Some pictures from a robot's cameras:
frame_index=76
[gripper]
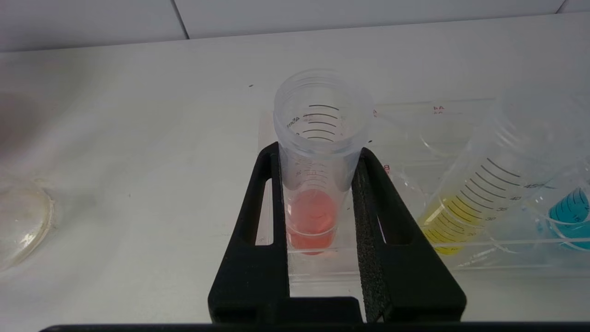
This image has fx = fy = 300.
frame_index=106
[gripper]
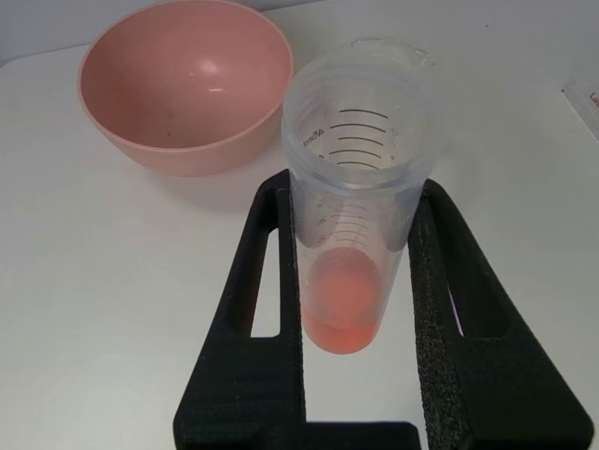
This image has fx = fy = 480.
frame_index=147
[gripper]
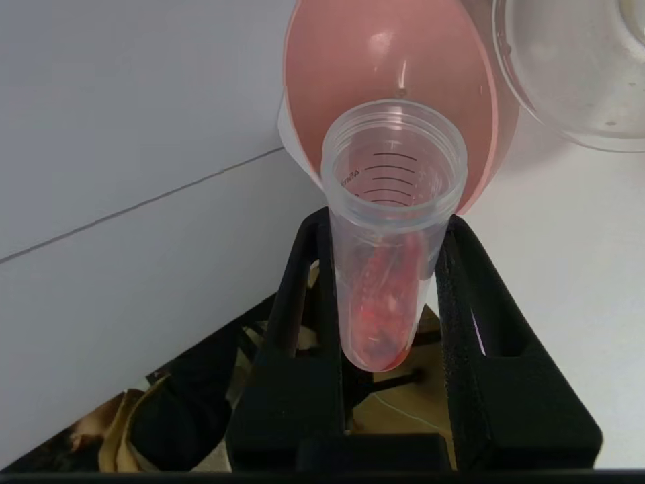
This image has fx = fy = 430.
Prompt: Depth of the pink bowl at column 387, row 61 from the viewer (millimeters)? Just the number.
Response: 286

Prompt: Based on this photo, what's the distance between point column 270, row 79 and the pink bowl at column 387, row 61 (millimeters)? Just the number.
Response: 128

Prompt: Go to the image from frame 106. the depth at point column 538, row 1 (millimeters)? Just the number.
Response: 475

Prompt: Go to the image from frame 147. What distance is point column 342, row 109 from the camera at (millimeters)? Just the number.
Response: 300

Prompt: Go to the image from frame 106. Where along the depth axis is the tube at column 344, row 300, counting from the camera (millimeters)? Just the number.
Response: 131

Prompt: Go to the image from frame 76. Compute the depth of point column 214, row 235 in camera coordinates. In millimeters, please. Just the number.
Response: 212

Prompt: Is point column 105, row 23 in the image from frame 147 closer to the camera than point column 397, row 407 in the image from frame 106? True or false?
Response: true

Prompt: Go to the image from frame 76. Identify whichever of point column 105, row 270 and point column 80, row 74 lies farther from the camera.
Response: point column 80, row 74

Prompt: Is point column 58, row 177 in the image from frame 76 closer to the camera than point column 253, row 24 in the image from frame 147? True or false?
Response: true

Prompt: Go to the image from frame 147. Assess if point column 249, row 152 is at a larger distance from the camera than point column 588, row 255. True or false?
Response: true

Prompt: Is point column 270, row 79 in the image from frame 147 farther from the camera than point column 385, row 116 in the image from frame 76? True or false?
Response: true

